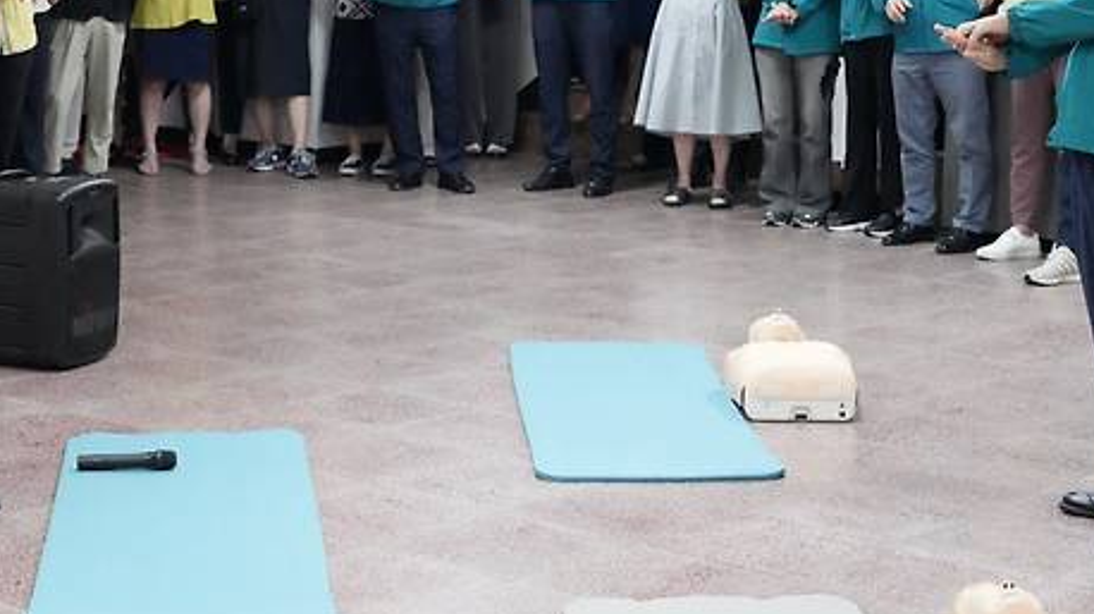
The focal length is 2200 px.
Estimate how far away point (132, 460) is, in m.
4.969
